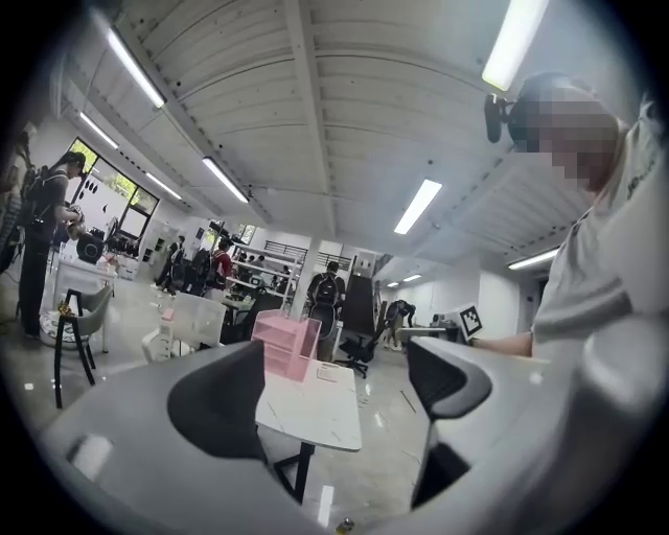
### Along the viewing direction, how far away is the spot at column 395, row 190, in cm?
210.0 cm.

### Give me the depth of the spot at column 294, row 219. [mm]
3897 mm.

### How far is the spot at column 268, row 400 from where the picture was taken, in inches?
Its depth is about 18.1 in.

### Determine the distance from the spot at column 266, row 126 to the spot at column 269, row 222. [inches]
The distance is about 110.7 in.

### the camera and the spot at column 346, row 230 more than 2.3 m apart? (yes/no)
Yes

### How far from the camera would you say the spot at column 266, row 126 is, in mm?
It's about 1457 mm away.

